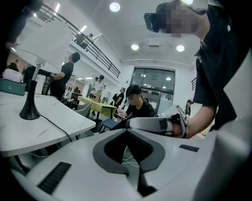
- Which lies at a shorter distance from the camera: the point at column 153, row 84 or the point at column 113, row 85?
(A) the point at column 113, row 85 (B) the point at column 153, row 84
- B
- Distance of the point at column 139, row 78 from the lens?
(A) 6.73 metres (B) 4.78 metres
- B
- The point at column 122, row 111 — depth?
(A) 0.91 metres (B) 3.91 metres (C) 0.44 metres (D) 1.89 metres
- B
- How far is it from the point at column 122, row 111 over to the point at column 136, row 52?
(A) 10.01 metres (B) 2.33 metres (C) 20.77 metres (D) 4.83 metres
- D
- Estimate the distance from the camera to the point at column 136, row 52.
(A) 2.24 metres (B) 4.09 metres
- B
- What's the camera depth reading for the point at column 115, row 54?
(A) 11.18 metres (B) 6.82 metres (C) 4.16 metres
- C
